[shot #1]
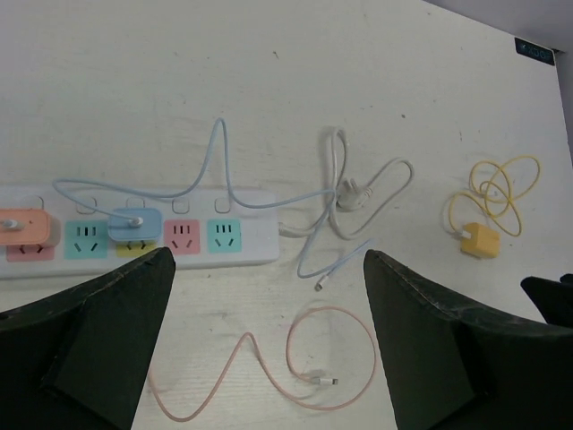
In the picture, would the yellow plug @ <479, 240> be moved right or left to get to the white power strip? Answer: left
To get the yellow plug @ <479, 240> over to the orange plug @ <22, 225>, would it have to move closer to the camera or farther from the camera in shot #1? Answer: closer
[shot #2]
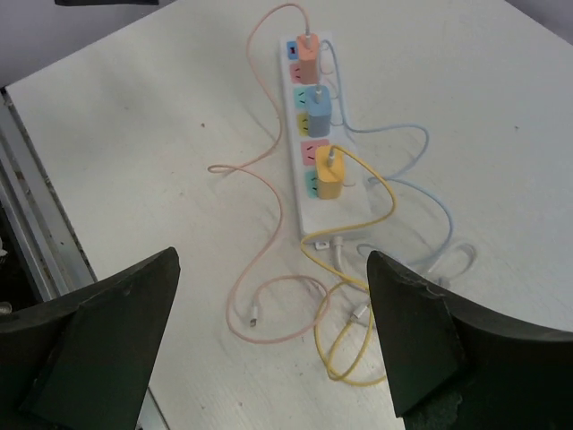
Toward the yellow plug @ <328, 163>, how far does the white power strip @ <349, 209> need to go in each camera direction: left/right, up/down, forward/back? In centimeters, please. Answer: left: 2.5; up: 4.7; back: 2.3
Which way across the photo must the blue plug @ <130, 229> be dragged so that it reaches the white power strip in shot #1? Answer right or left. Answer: right
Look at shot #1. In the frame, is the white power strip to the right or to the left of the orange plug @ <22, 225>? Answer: right
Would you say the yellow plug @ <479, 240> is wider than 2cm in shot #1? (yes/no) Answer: yes
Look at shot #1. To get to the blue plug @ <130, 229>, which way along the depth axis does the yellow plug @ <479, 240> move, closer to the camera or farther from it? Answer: closer
